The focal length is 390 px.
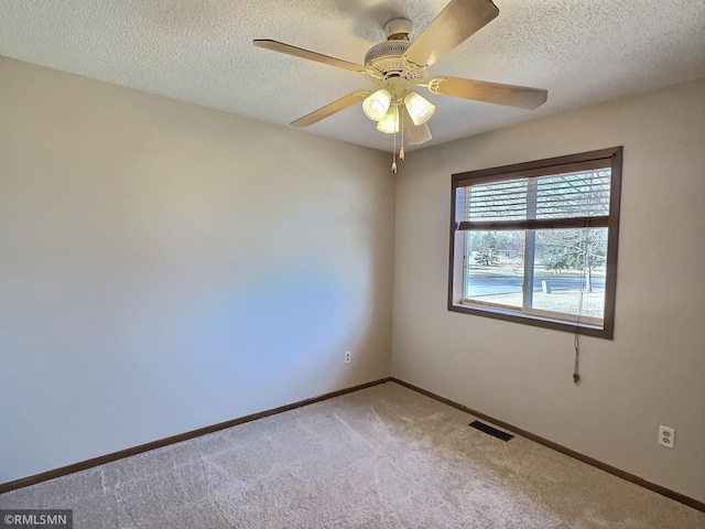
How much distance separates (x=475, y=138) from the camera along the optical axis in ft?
10.5

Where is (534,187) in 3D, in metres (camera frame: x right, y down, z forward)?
(1.35, -0.57, 2.89)

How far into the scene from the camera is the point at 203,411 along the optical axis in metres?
2.82

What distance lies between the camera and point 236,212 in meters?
2.89

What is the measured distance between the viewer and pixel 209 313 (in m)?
2.81

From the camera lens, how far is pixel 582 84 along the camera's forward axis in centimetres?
221

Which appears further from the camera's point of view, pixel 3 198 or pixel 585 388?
pixel 585 388

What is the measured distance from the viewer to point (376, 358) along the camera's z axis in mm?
3889

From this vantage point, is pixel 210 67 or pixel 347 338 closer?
pixel 210 67

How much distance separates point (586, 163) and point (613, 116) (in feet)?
1.00

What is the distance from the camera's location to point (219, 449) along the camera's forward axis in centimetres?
262

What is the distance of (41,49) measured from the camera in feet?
6.41

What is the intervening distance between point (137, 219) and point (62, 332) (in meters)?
0.78

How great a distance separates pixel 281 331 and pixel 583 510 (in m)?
2.25

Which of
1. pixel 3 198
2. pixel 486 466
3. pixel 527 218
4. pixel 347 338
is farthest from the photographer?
pixel 347 338

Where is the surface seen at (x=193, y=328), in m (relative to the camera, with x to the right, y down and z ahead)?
(-1.12, 0.45, 2.75)

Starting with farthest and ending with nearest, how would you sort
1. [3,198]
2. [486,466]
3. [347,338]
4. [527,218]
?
[347,338], [527,218], [486,466], [3,198]

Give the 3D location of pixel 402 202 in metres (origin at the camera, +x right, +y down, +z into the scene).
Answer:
(0.49, -0.61, 3.84)

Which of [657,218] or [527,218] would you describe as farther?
[527,218]

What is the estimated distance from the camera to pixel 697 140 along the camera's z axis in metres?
2.12

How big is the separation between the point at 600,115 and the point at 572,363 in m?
1.62

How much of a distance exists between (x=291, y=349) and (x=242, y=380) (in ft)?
1.49

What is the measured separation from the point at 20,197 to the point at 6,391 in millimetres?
1058
